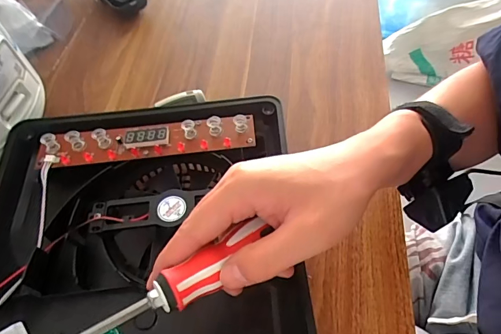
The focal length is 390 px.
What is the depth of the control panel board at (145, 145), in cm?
37.9
